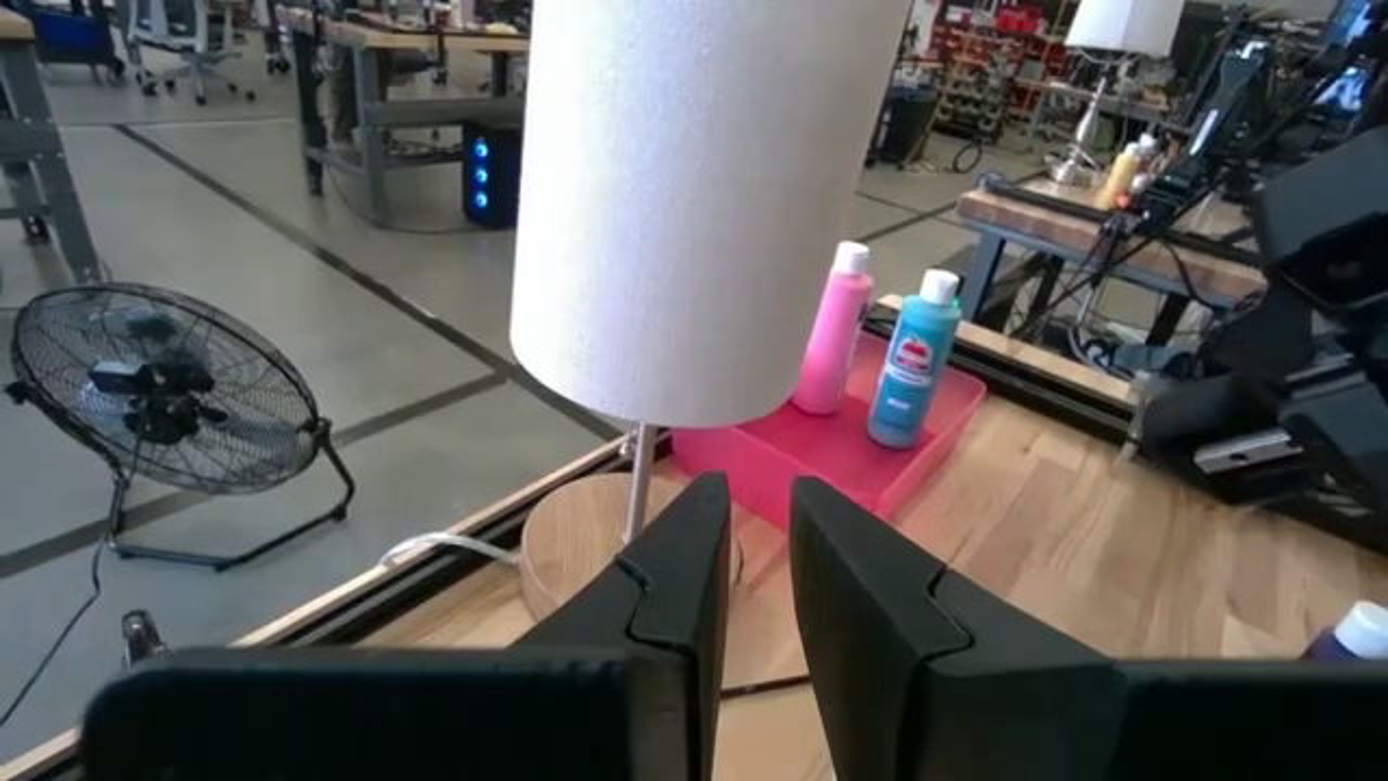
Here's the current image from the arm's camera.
(1) If the image is split into two equal columns numbered 0 and 1 from the right, which holds the teal bottle at (927, 324), column 1 or column 0?
Solution: column 0
(2) Would a small pan to the left move the teal bottle at (927, 324) closer to the edge of the picture?
Solution: yes
